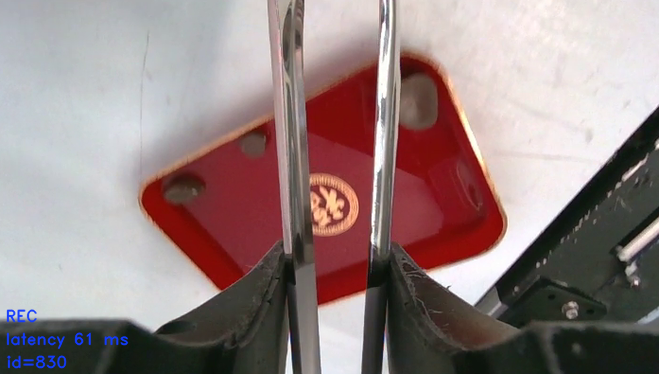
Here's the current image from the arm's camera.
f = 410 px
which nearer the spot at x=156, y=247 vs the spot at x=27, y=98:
The spot at x=27, y=98
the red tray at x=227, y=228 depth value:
34.1 cm
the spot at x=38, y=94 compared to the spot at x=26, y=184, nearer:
The spot at x=38, y=94
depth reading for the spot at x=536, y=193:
29.1 cm
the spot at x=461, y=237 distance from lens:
31.3 cm
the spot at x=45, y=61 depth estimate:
27.7 cm
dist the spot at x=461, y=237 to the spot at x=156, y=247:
26.1 cm
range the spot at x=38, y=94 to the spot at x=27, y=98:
1.0 cm
